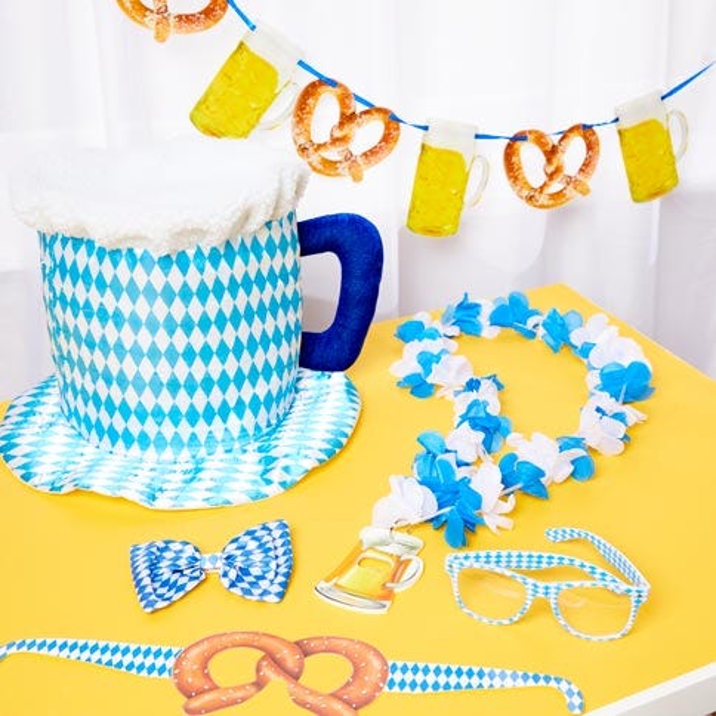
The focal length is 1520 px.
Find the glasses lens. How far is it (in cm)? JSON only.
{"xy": [595, 610], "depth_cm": 118.8}
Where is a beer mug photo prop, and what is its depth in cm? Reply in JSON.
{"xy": [446, 178], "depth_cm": 160.0}
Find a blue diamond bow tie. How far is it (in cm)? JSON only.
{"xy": [232, 564], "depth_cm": 122.3}
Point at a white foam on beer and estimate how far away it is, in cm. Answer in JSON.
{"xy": [160, 193], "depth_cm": 128.7}
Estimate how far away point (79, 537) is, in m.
1.279
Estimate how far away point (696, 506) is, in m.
1.293
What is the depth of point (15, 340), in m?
1.697
